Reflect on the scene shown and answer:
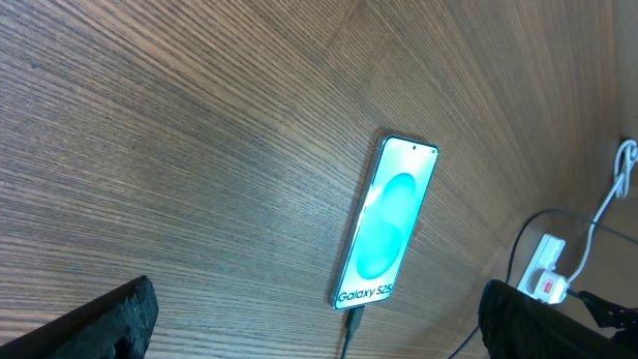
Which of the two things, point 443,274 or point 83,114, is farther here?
point 443,274

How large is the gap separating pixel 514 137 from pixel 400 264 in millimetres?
206

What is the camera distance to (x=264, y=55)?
17.3 centimetres

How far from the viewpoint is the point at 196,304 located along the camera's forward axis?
198mm

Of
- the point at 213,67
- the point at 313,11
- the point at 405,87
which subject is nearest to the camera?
the point at 213,67

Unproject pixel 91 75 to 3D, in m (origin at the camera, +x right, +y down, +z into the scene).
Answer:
(-0.091, -0.042, 0.134)

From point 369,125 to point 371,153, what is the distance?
22 mm

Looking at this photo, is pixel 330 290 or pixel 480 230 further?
pixel 480 230

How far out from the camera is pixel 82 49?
5.09 inches

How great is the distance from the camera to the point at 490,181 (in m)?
0.37

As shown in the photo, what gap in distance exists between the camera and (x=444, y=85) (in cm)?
26.9

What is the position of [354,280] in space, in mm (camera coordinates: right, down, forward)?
(28, 81, 269)

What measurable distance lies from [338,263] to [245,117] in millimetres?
140

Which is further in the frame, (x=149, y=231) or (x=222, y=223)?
(x=222, y=223)

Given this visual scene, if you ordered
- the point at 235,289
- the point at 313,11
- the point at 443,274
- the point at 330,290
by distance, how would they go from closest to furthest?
the point at 313,11
the point at 235,289
the point at 330,290
the point at 443,274

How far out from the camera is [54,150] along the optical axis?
13.4 centimetres

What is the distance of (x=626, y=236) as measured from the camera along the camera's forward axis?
2.540 ft

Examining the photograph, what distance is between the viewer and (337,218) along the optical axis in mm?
245

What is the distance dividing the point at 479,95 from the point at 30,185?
32.3 cm

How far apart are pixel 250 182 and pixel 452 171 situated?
0.21 meters

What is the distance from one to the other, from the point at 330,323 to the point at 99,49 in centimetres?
24.7

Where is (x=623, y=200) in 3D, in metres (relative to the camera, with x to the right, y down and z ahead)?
(0.743, 0.051, 0.801)

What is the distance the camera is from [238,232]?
199 millimetres
